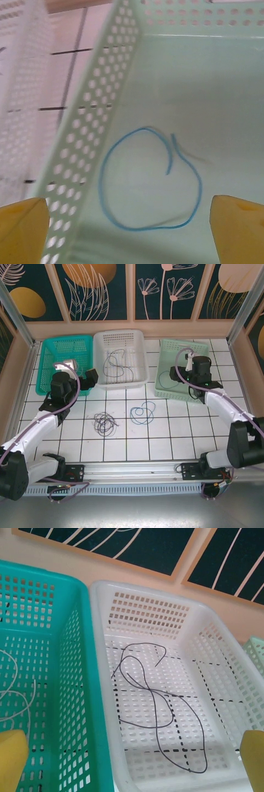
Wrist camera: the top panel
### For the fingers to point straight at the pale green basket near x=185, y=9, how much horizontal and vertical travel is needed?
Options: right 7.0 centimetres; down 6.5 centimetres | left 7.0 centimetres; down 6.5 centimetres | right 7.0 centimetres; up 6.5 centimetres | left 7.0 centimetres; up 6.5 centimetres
right 7.0 centimetres; up 6.5 centimetres

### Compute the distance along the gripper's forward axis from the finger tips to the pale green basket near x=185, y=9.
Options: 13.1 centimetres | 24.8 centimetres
24.8 centimetres

